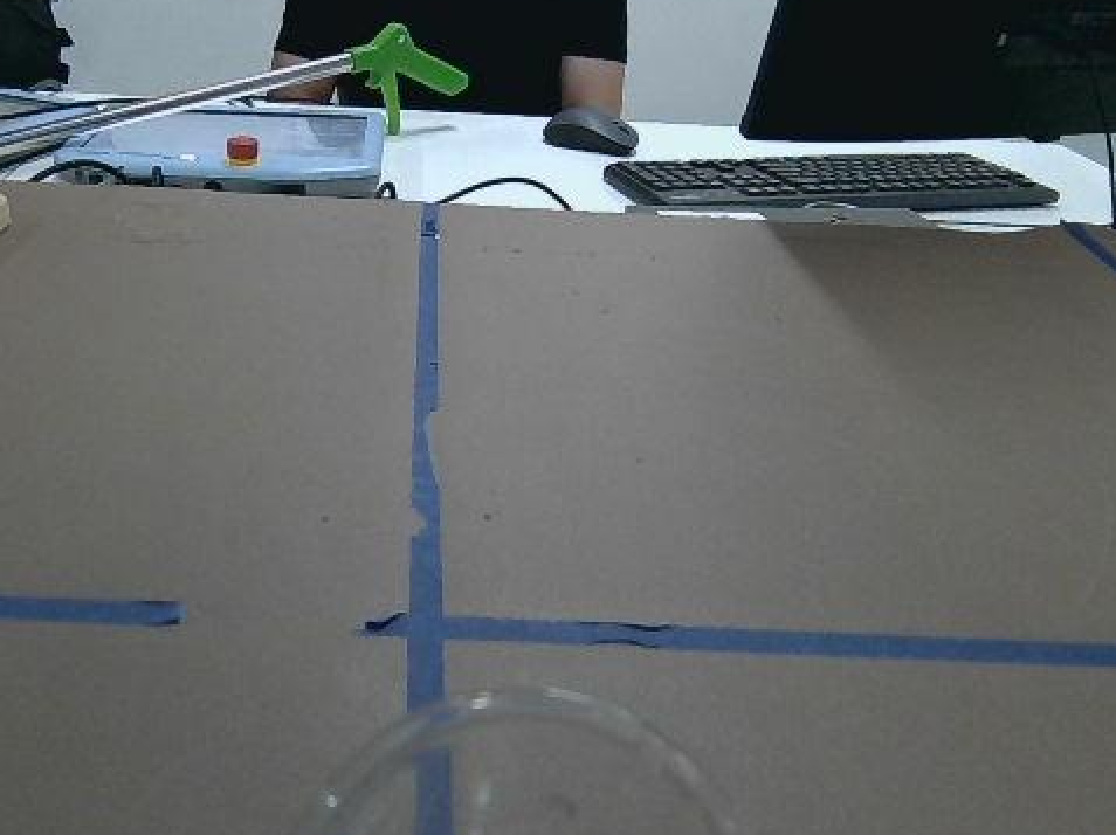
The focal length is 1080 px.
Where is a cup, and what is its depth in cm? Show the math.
Position in the image: (508, 810)
Endpoints: (307, 812), (731, 812)
Size in the image = 731 - 307 = 424 px
Real size ≈ 9.9 cm
Depth = focal length · real size / size in the image = 1080 · 9.9 / 424 = 25.2 cm
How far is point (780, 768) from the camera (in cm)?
27.4
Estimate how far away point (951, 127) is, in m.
0.760
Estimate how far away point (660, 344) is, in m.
0.502
